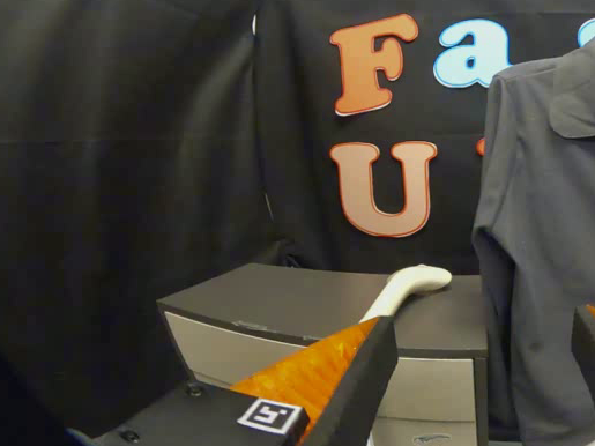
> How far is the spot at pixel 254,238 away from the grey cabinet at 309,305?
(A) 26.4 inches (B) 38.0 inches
(A)
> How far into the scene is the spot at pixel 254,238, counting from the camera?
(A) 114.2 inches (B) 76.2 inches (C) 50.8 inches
(C)
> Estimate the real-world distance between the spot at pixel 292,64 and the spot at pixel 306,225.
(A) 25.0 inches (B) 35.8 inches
(A)
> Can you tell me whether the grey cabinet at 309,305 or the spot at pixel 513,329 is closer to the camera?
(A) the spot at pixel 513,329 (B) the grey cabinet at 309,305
(A)
